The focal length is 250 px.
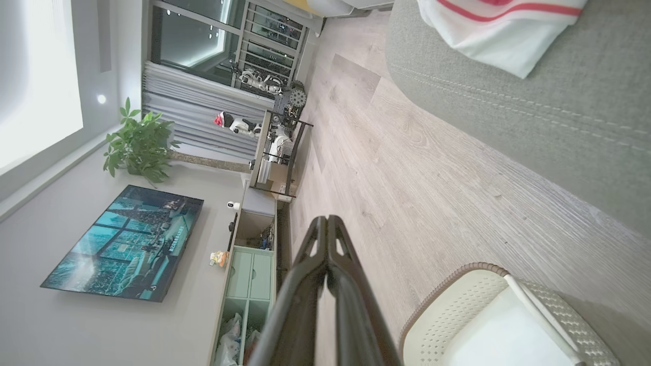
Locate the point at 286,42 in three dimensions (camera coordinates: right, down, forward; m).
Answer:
(-0.546, -1.989, 3.593)

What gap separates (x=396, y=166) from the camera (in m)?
0.94

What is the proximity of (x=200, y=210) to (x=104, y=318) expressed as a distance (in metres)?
1.16

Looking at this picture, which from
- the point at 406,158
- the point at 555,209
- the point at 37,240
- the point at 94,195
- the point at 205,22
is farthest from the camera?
the point at 205,22

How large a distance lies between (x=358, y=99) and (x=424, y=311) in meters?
1.23

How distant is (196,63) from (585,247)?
4364 mm

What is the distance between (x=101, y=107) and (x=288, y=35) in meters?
2.60

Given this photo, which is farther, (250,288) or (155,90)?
(155,90)

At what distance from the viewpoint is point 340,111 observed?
1737 millimetres

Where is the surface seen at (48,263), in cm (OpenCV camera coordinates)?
(-202.5, 57.9, 178.9)

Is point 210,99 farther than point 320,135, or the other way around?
point 210,99

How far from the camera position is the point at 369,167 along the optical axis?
3.780ft

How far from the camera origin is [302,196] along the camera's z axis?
7.492 feet

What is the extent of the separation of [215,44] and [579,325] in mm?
4305

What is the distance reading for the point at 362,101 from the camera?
140.2cm

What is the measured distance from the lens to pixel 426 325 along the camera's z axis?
50.0cm

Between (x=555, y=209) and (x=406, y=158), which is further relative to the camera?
(x=406, y=158)

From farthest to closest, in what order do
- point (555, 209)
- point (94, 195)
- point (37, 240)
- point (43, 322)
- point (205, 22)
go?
point (205, 22), point (94, 195), point (37, 240), point (43, 322), point (555, 209)

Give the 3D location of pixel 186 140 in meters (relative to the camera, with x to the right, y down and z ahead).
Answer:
(-1.981, -0.617, 3.649)

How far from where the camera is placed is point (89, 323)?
1557mm

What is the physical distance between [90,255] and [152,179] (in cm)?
108.5

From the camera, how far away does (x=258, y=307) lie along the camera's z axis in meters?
1.71

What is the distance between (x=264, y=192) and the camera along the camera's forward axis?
8.597 feet
